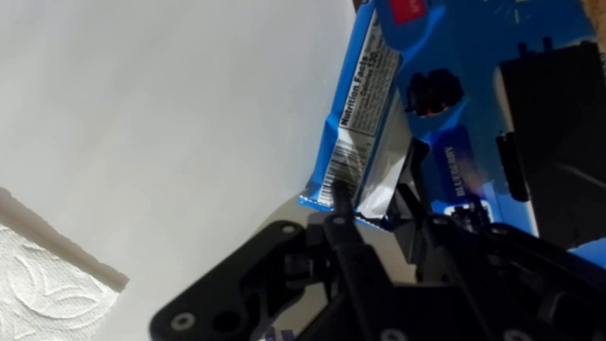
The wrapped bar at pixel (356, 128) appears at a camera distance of 16.4 cm.
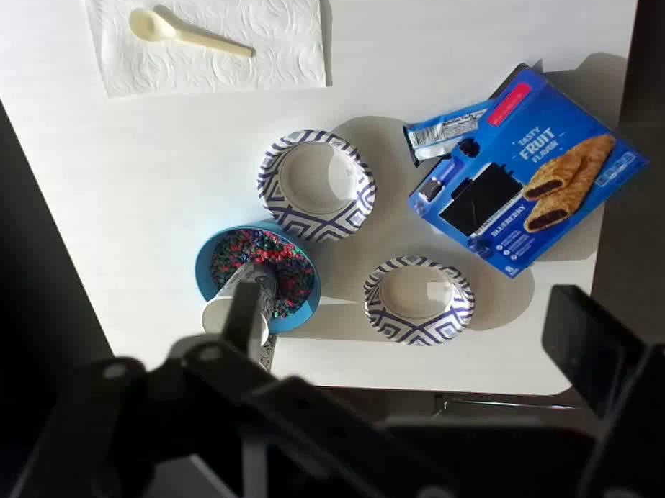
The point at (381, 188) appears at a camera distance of 67.4 cm.
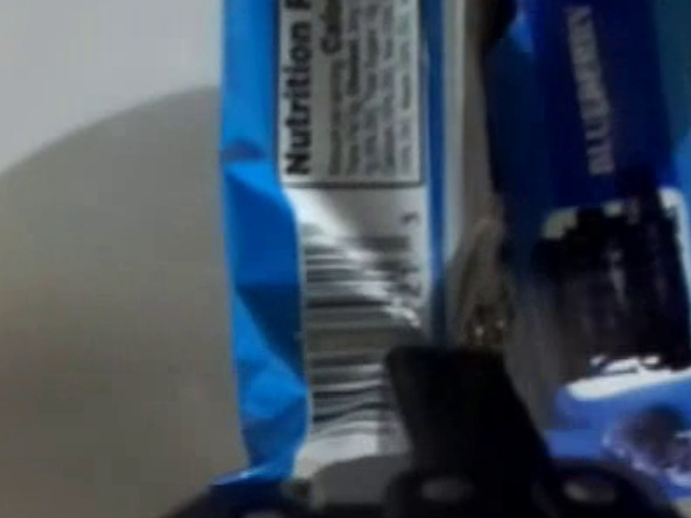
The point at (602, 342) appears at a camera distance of 18.6 cm.
